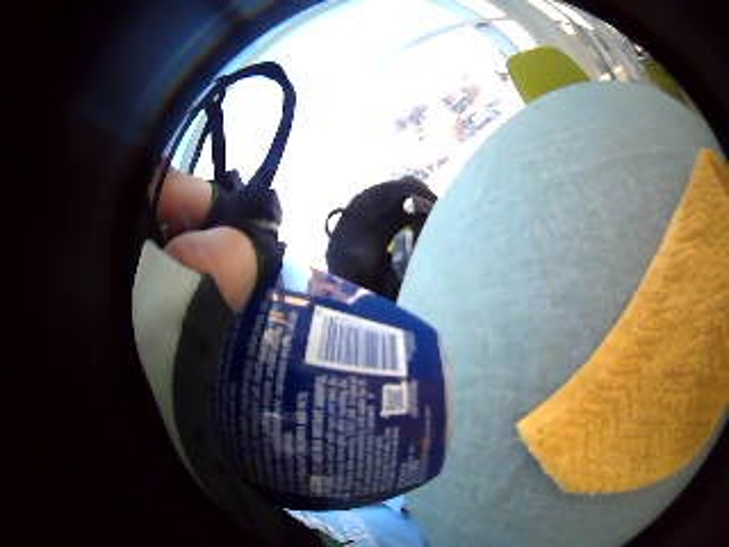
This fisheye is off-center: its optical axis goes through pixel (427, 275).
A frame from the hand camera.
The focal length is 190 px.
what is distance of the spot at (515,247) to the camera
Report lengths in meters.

Its depth is about 0.169 meters.

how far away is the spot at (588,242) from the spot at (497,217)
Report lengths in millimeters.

109 millimeters

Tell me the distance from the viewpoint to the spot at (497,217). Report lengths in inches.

It's roughly 7.9 inches from the lens.

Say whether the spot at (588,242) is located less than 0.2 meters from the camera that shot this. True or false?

True

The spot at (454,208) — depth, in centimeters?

About 27.6 centimeters from the camera.

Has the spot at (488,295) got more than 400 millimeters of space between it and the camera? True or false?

False

